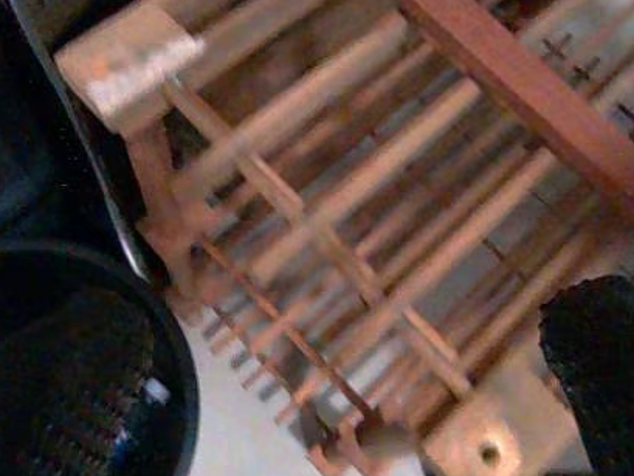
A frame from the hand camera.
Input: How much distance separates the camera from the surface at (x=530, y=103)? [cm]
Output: Along the camera's viewing axis, the surface at (x=530, y=103) is 26.7 centimetres out.
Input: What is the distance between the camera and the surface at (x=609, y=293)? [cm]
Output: Relative to the camera, the surface at (x=609, y=293) sits at a depth of 9.3 centimetres.
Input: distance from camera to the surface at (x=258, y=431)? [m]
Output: Seen from the camera, the surface at (x=258, y=431) lies at a depth of 0.664 metres.
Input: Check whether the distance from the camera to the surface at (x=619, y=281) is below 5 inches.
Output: Yes.
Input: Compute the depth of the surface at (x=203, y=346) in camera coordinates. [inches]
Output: The surface at (x=203, y=346) sits 27.0 inches from the camera.
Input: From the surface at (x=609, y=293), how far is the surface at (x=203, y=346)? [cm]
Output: Straight-line distance, the surface at (x=609, y=293) to the surface at (x=203, y=346): 62.5 centimetres.
